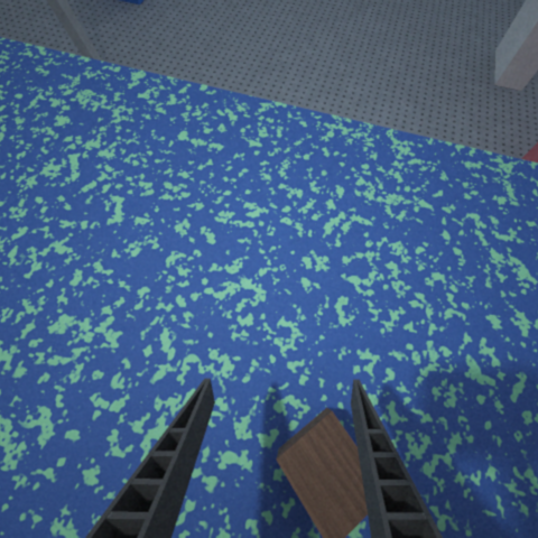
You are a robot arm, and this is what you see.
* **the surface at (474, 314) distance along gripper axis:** 81 millimeters
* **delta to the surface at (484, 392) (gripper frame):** right: 133 millimeters, down: 50 millimeters and forward: 41 millimeters
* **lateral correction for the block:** right
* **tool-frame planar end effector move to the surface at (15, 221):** left: 224 millimeters and up: 46 millimeters
